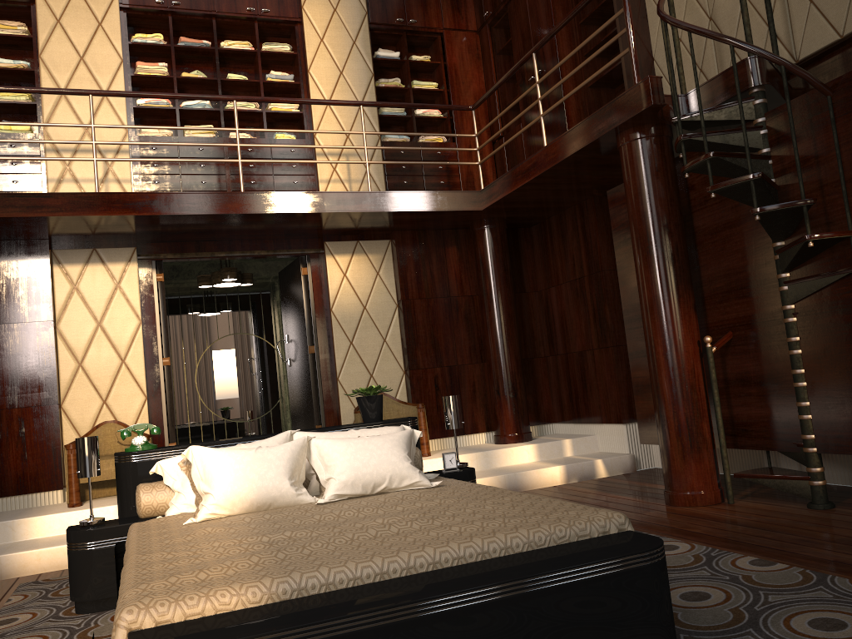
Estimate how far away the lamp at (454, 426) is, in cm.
402.0
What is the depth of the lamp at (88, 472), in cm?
333.2
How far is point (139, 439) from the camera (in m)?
3.589
